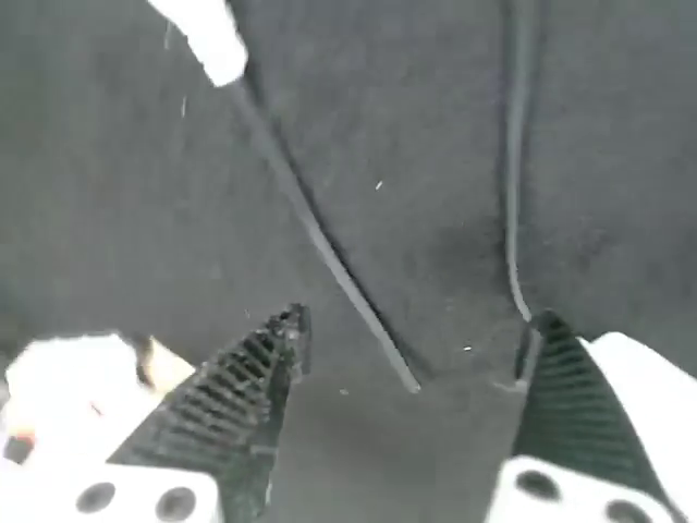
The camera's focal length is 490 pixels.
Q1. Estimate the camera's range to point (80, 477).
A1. 7.5 centimeters

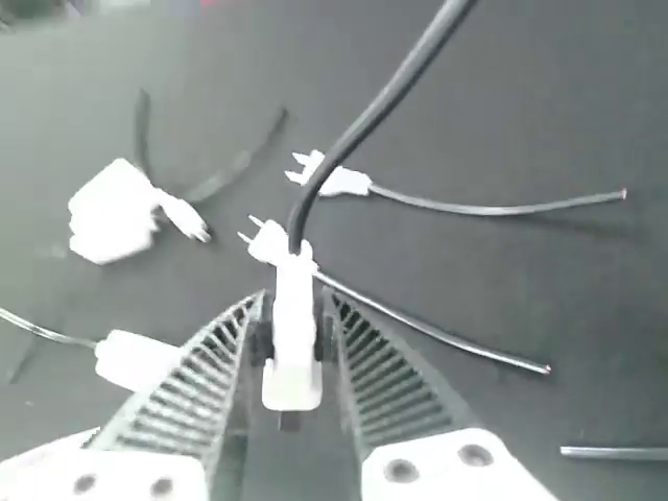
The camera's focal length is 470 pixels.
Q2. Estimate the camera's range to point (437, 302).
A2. 24.7 centimeters

